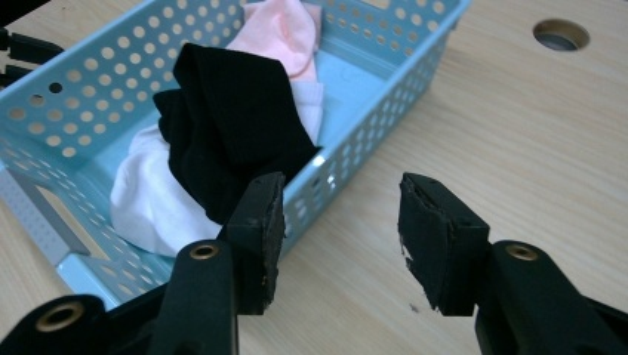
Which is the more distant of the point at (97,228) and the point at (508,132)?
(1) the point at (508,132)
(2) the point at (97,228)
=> 1
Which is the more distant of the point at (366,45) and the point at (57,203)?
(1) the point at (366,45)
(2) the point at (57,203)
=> 1
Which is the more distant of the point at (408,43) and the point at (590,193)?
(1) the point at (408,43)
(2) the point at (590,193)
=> 1
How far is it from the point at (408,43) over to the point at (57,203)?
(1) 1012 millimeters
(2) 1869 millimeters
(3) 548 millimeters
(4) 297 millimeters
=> 4
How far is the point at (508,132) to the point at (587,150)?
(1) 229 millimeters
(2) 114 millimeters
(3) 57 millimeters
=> 3
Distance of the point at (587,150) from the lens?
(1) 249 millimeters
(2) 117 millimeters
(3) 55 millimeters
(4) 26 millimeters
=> 1
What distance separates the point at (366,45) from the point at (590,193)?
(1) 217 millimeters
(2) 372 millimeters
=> 1
